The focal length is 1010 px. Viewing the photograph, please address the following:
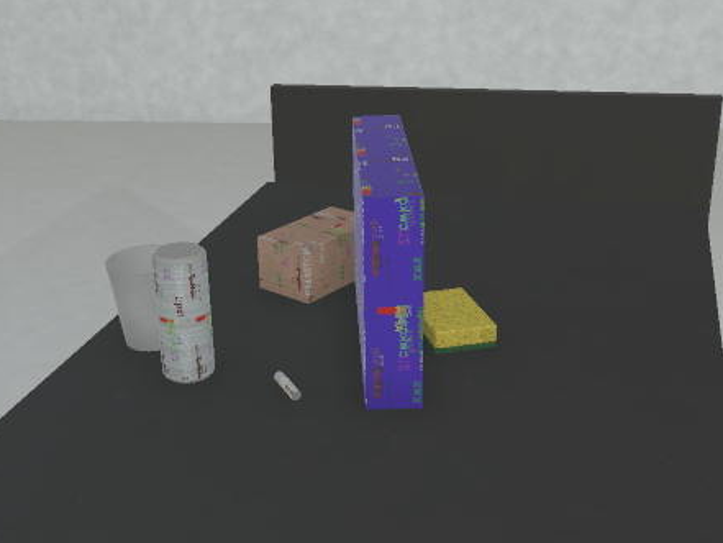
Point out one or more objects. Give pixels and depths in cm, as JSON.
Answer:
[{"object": "box", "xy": [389, 263], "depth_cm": 89.4}, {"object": "can", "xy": [184, 312], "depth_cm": 96.3}, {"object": "sponge", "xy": [456, 322], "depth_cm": 106.3}]

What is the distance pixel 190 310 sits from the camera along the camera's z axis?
964 mm

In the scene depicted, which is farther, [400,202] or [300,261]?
[300,261]

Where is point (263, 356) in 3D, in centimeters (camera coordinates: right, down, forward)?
(-10.3, 8.9, 104.9)

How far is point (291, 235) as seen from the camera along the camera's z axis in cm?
119.1

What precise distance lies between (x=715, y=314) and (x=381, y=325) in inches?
16.65

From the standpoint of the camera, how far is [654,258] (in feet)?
4.217

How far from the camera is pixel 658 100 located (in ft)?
4.855

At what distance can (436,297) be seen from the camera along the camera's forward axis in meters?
1.121

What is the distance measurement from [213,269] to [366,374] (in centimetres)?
39.8

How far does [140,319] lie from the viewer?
1041mm

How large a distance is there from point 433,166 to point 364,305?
0.727 metres

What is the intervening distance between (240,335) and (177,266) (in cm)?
17.4

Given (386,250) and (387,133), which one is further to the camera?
(387,133)

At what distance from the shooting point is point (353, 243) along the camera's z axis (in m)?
1.210

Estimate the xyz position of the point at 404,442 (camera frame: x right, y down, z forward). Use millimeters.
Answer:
(37, 150, 899)

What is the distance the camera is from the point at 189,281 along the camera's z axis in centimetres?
95.3
